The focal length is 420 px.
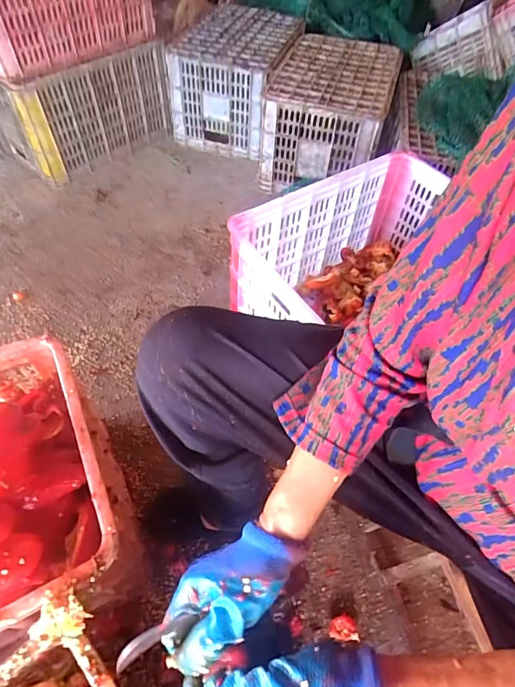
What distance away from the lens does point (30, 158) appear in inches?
51.23

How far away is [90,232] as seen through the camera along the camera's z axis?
3.963 feet

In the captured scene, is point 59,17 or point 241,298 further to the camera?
point 59,17

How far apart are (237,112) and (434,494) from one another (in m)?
1.388

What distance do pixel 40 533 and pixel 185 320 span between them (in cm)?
32.0

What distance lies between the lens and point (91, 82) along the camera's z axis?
1188 mm

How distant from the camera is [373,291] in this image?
1.256 feet

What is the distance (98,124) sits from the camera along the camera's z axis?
129.7 cm

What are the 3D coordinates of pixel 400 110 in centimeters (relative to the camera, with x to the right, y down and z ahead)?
(41.3, -67.4, 120.8)

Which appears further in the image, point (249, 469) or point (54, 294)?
point (54, 294)

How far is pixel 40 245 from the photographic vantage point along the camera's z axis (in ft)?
3.755

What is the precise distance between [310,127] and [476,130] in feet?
1.422

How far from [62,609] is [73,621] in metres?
0.017

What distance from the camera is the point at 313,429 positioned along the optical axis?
385 millimetres

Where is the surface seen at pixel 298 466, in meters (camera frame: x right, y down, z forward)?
(0.037, 0.112, 0.379)

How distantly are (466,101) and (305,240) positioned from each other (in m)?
0.550

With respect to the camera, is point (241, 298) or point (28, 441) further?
point (241, 298)

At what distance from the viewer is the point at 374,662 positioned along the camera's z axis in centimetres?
32.0

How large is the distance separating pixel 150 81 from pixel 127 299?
832 mm

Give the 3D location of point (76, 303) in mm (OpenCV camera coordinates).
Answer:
(-452, -100, 1048)

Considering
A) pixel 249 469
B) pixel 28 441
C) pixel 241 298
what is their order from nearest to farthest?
1. pixel 28 441
2. pixel 249 469
3. pixel 241 298

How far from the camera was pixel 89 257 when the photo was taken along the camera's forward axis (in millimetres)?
1129

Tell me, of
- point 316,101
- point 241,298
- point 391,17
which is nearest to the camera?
point 241,298
